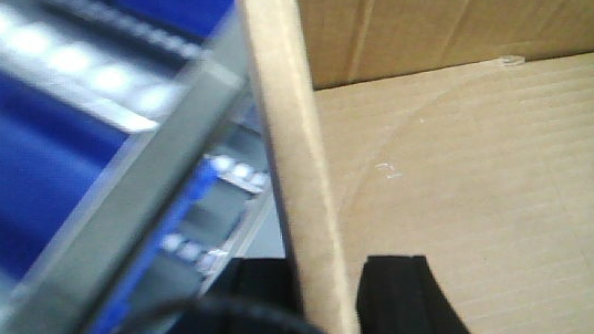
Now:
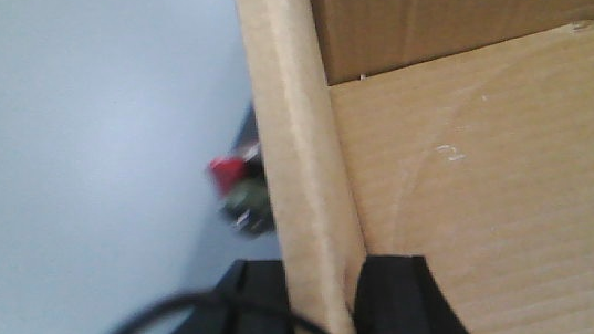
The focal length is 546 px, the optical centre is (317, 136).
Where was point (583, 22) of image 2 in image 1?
[512, 57]
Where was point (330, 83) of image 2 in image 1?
hidden
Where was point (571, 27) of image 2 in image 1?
[501, 61]
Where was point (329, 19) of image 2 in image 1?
hidden
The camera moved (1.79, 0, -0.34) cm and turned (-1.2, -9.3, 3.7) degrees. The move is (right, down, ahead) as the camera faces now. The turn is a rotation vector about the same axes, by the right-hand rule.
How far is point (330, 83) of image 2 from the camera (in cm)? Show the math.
In image 1: hidden, so can't triangulate
Depth by eye: about 33.2 cm
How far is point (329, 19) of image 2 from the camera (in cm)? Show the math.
In image 1: hidden, so can't triangulate
Depth by eye: about 27.6 cm
